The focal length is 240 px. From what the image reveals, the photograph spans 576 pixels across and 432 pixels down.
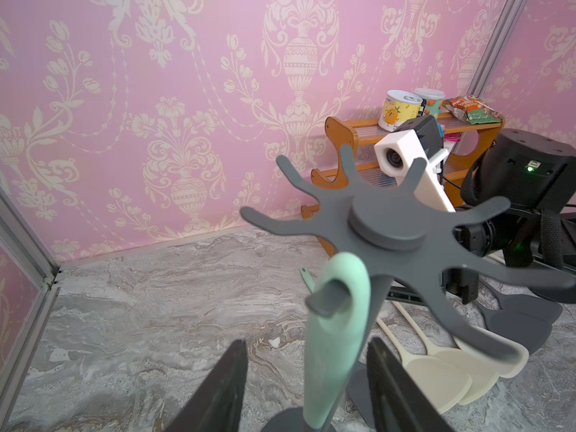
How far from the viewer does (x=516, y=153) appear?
7.59 inches

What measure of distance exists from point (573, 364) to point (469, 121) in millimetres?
522

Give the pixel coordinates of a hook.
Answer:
(326, 301)

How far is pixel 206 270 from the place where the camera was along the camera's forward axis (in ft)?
1.913

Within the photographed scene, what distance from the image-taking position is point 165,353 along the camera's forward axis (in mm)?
443

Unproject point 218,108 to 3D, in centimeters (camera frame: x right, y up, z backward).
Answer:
(-14.7, 21.7, -53.6)

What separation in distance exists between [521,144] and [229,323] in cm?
49.8

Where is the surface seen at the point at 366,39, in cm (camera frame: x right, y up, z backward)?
(18.7, 38.8, -54.9)

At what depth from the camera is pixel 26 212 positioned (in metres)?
0.535

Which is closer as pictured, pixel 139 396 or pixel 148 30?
pixel 139 396

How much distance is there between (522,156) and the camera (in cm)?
18.9

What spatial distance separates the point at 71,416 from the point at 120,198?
1.214 ft

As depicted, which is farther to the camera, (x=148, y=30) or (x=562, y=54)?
(x=562, y=54)

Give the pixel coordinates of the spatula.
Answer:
[324, 354]

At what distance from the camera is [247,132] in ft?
1.911

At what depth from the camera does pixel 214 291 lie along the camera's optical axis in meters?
0.540

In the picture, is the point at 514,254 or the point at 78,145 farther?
the point at 78,145

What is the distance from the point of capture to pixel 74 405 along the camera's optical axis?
0.389 metres

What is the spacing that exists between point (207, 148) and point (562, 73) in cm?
89.5
